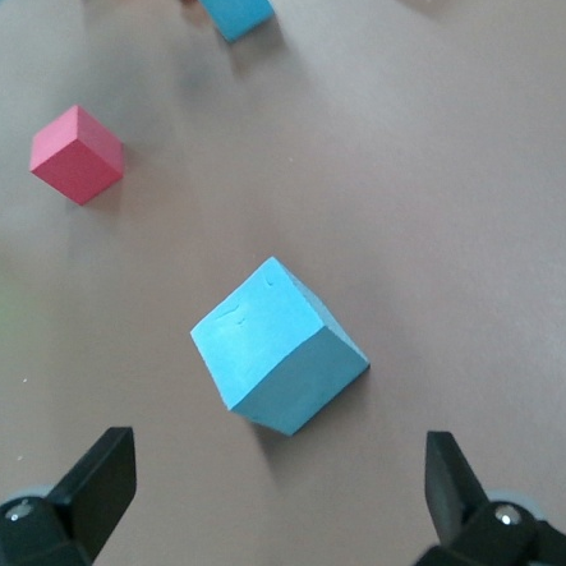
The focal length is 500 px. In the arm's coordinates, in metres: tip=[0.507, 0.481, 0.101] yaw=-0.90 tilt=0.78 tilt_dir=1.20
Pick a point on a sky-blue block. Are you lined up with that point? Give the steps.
Sky-blue block: at (279, 355)
Spot straight below the gripper: (392, 477)
Offset right in the picture ≈ -0.032 m
Offset up in the picture ≈ 0.050 m
Picture right, in the arm's axes = (cos(yaw), sin(yaw)) = (cos(-0.90), sin(-0.90)) = (0.622, -0.783)
Picture up, in the arm's axes = (-sin(yaw), cos(yaw)) = (0.783, 0.622)
Move = offset right · picture right + offset up · picture up = -0.032 · (0.622, -0.783) + 0.050 · (0.783, 0.622) = (0.019, 0.056) m
Target = tip + move = (0.507, 0.481) + (0.019, 0.056) = (0.526, 0.537) m
Length of the move = √(0.019² + 0.056²) = 0.059 m
Lined up (within 0.02 m)? 0.059 ≥ 0.02, so no
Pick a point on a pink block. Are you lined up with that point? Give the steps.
Pink block: at (77, 156)
Spot straight below the gripper: (392, 477)
Offset right in the picture ≈ -0.272 m
Offset up in the picture ≈ 0.295 m
Picture right, in the arm's axes = (cos(yaw), sin(yaw)) = (cos(-0.90), sin(-0.90)) = (0.622, -0.783)
Picture up, in the arm's axes = (-sin(yaw), cos(yaw)) = (0.783, 0.622)
Move = offset right · picture right + offset up · picture up = -0.272 · (0.622, -0.783) + 0.295 · (0.783, 0.622) = (0.062, 0.396) m
Target = tip + move = (0.507, 0.481) + (0.062, 0.396) = (0.569, 0.877) m
Length of the move = √(0.062² + 0.396²) = 0.401 m
Lined up (within 0.02 m)? 0.401 ≥ 0.02, so no
